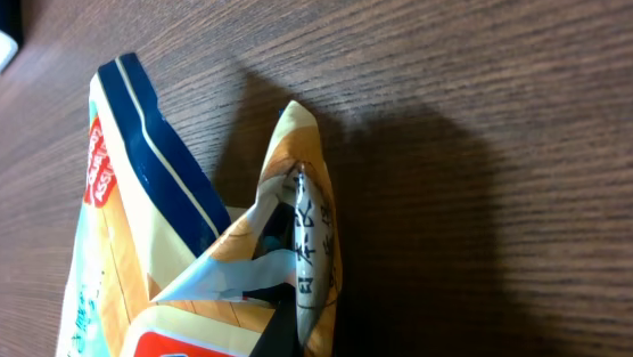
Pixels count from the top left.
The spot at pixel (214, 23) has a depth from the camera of 13.4 centimeters.
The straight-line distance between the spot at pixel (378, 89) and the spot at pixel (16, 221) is 30.2 centimeters.
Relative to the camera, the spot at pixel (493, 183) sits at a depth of 7.8 centimeters.
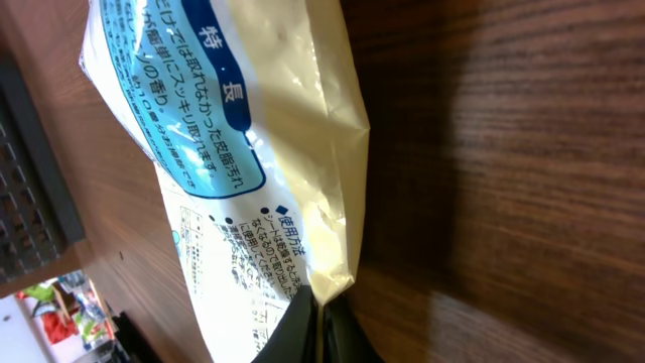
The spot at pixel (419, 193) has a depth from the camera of 8.4 centimeters.
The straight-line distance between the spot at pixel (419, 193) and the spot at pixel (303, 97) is 3.8 centimeters.
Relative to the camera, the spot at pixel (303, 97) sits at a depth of 7.5 centimeters.
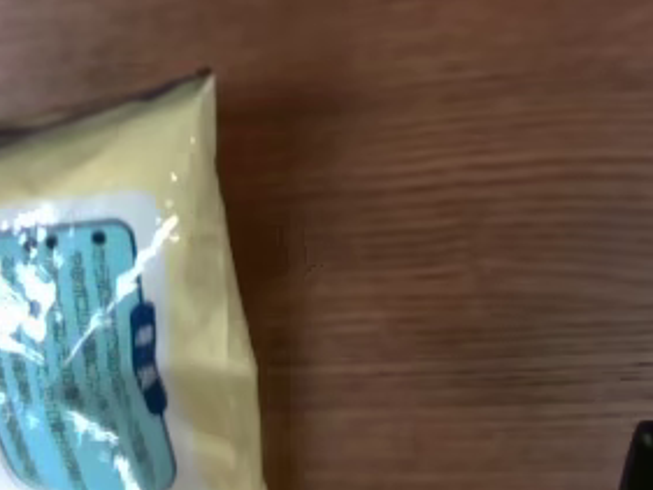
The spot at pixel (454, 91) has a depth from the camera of 16.6 centimeters.
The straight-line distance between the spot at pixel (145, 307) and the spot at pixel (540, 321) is 9.4 centimeters.
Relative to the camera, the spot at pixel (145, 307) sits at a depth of 13.2 centimeters.
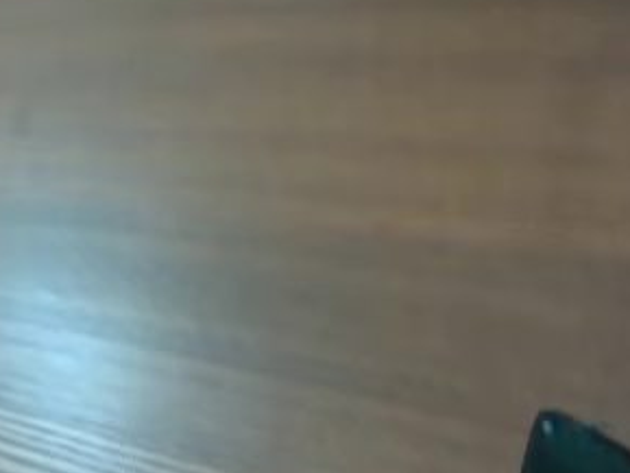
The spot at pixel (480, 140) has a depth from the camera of 38.0 centimeters.
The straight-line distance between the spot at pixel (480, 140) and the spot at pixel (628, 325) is 11.1 centimeters.
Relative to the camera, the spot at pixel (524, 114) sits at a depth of 38.2 centimeters.
